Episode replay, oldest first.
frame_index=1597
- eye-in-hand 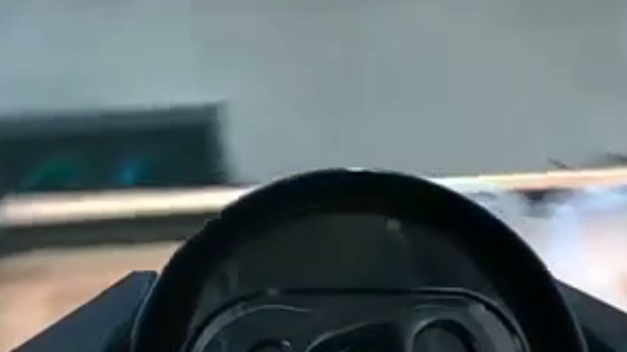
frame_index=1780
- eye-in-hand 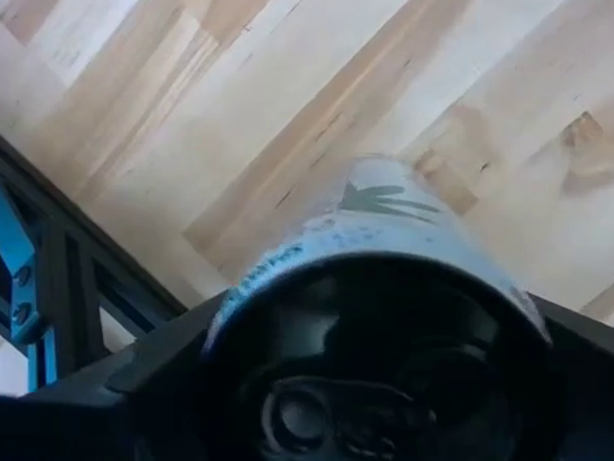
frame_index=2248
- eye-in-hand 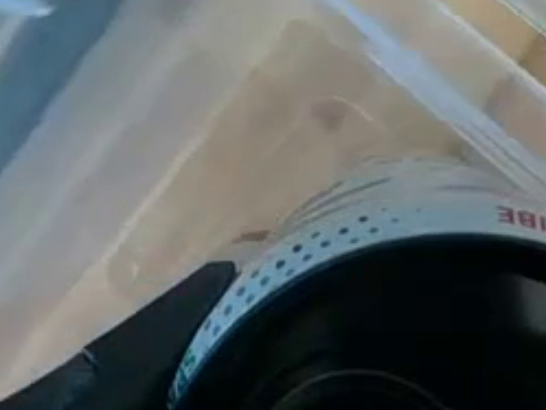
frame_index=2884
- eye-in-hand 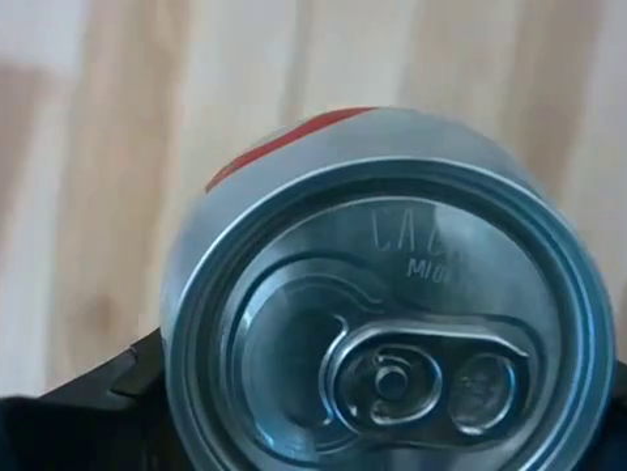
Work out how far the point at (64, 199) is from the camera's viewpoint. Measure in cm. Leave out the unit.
17.9
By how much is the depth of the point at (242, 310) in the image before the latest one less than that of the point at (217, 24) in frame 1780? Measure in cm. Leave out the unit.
11.6
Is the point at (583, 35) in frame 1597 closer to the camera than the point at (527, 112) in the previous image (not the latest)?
No
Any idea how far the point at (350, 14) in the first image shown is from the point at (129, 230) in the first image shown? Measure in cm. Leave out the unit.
120.8
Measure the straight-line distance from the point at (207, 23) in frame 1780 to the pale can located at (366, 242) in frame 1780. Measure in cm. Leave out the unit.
17.9
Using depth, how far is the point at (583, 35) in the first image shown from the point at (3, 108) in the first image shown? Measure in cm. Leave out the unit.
134.3
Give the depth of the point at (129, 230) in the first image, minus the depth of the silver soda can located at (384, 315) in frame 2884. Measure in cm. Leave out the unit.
44.1
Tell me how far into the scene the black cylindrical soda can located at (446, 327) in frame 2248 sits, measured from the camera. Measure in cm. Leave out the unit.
7.8
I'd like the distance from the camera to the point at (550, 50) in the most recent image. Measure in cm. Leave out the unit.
17.7
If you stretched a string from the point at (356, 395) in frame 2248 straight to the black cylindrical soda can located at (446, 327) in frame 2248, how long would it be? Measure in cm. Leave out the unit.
1.3
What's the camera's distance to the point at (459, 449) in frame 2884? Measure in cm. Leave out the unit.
6.2
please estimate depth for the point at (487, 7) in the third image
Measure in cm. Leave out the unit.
25.3
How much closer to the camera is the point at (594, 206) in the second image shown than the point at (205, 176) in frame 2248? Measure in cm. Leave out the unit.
9.7
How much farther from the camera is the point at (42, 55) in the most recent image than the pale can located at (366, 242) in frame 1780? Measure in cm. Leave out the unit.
11.4
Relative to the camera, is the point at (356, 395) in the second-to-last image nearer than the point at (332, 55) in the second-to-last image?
Yes
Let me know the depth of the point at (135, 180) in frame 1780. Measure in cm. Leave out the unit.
22.6
